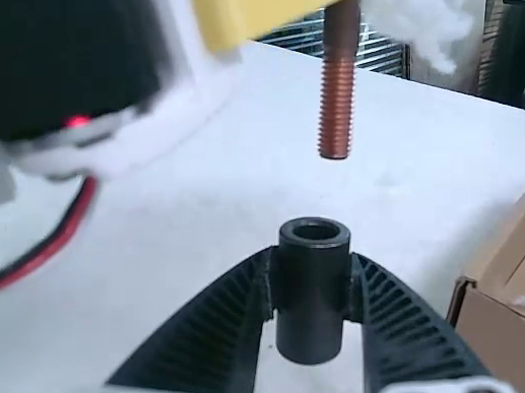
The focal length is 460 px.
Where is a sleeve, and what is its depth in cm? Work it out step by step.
Location: (312, 290)
Edge pixels: (310, 217), (310, 365)
Size in the image = 365 - 217 = 148 px
Actual size ≈ 4.1 cm
Distance = focal length · actual size / size in the image = 460 · 4.1 / 148 = 12.7 cm
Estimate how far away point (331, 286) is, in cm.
12.4
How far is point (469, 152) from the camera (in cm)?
33.6
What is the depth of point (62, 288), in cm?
19.9
